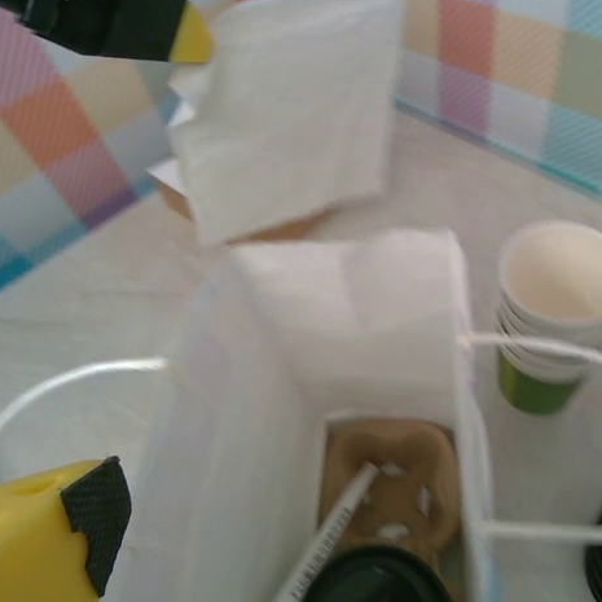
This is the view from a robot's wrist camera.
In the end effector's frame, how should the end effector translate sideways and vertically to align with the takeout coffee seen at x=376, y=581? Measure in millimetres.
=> Right 2 mm, down 192 mm.
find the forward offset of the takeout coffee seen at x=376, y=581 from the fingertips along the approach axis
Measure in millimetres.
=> Roughly 111 mm.
